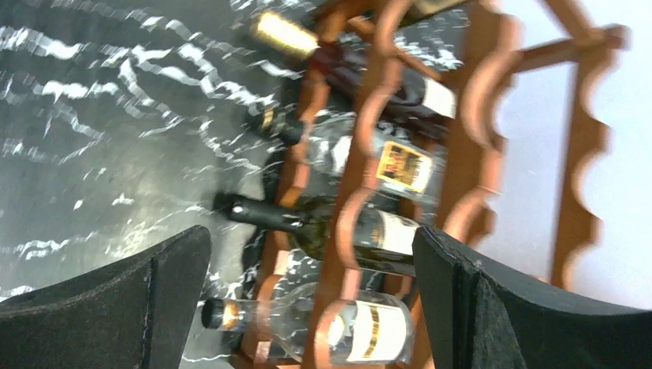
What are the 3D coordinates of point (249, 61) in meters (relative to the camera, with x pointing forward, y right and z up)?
(0.441, -0.089, 0.144)

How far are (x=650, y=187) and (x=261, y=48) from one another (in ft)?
1.85

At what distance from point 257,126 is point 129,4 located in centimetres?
17.2

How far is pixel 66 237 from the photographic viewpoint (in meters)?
0.33

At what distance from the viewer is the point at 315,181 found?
0.48 meters

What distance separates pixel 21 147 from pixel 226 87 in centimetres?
19.6

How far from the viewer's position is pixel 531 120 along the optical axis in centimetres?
63.8

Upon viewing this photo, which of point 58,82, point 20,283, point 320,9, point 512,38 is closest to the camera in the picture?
point 512,38

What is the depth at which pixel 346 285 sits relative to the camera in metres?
0.30

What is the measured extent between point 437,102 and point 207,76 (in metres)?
0.26

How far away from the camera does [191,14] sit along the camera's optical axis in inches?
15.81

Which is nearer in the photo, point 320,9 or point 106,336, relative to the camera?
point 106,336

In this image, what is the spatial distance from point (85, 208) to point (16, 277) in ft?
0.24

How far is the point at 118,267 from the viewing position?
98 mm

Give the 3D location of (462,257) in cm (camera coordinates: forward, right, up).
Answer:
(10.4, 3.8, -2.1)

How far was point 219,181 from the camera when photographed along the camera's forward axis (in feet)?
1.36

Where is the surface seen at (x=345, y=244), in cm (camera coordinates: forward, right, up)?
(31.6, 1.7, -5.1)

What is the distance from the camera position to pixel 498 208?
0.68 m

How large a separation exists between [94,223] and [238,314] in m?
0.16

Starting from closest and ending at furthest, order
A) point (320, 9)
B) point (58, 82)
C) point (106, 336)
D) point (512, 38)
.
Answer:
1. point (106, 336)
2. point (512, 38)
3. point (58, 82)
4. point (320, 9)

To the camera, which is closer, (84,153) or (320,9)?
(84,153)

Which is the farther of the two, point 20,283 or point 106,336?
point 20,283

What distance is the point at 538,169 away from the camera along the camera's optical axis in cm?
62.4
